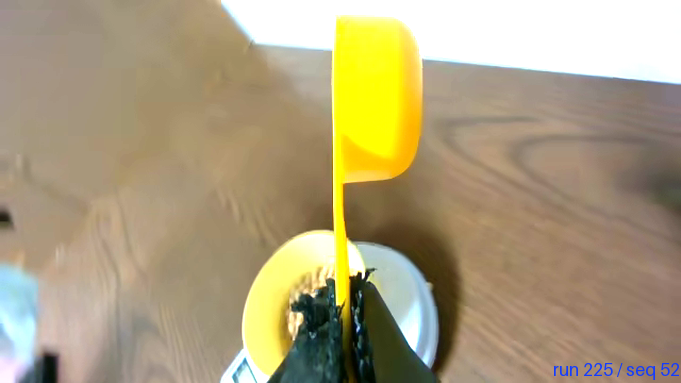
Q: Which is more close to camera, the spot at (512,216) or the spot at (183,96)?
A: spot at (512,216)
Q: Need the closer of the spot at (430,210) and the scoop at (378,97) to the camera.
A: scoop at (378,97)
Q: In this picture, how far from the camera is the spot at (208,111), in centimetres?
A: 83.8
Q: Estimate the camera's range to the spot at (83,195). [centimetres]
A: 84.9
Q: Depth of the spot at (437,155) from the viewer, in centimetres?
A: 39.2
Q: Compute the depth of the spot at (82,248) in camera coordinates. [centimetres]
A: 78.4
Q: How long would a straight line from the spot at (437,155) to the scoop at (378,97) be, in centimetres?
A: 29.8
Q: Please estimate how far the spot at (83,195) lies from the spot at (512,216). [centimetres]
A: 95.5
